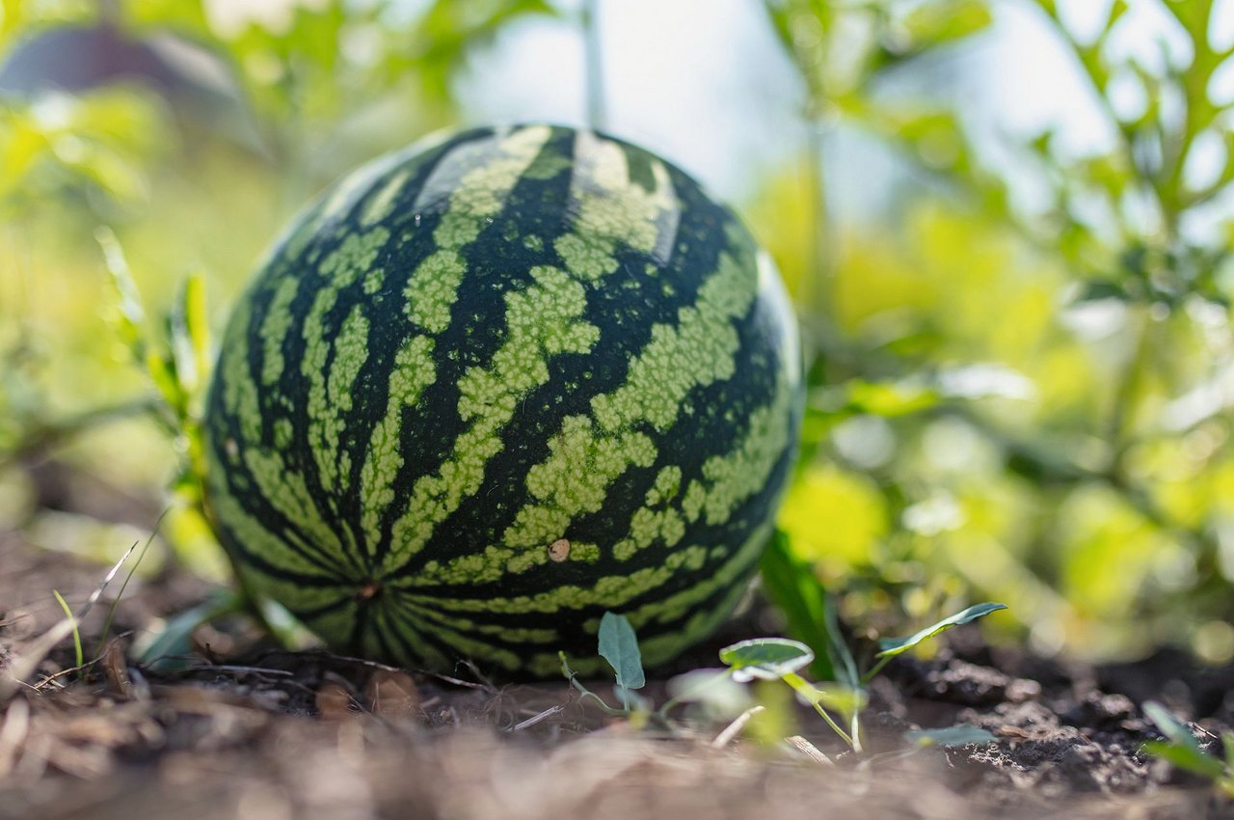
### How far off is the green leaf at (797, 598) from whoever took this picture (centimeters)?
That's 56.7 centimeters.

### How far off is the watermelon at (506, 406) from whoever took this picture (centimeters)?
That's 46.9 centimeters.

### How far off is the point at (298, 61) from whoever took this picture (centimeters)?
That's 81.6 centimeters.

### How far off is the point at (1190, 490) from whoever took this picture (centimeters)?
That's 74.4 centimeters.

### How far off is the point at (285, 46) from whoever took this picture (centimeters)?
That's 80.2 centimeters.

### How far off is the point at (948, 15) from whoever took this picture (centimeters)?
That's 75.4 centimeters.

